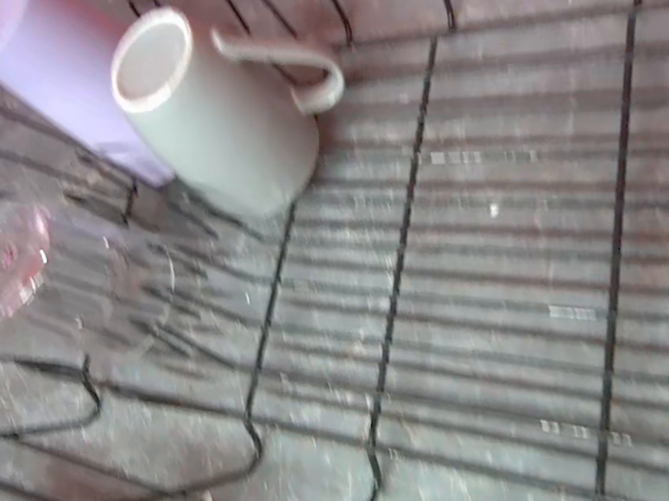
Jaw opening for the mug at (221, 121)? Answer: 8.2 cm
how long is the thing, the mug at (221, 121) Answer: 11.9 cm
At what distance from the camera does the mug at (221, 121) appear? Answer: 30.0 cm
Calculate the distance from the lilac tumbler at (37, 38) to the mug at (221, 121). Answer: 11.7 cm
